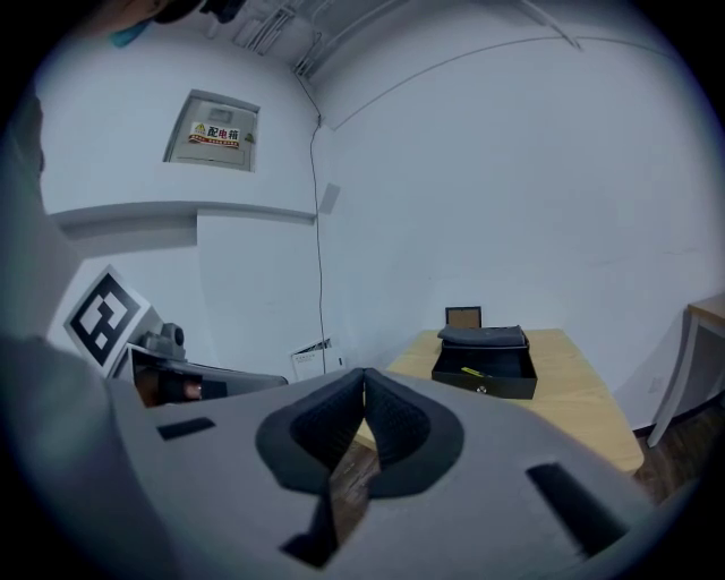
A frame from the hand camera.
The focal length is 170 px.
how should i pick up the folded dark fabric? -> pinch a fold of it from above and lift gently so it doesn't come undone.
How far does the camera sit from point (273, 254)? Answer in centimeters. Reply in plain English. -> Somewhere near 86.3 centimeters.
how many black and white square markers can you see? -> there's one, over on the left.
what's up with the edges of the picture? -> dark and curved, like a fisheye lens
